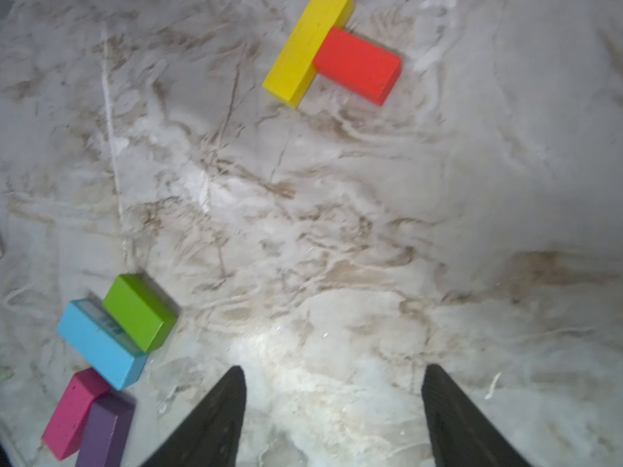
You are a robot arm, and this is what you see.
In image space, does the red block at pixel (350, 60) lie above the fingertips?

yes

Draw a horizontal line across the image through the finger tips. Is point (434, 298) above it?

yes

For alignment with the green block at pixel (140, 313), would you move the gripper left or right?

left

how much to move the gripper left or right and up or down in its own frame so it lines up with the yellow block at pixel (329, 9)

7 millimetres to the left, 135 millimetres up

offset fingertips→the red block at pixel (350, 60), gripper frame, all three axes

9 millimetres to the right, 102 millimetres up, 161 millimetres forward

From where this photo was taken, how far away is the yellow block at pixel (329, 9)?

203 millimetres

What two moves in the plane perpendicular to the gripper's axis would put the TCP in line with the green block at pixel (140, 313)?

158 millimetres to the left, 66 millimetres down

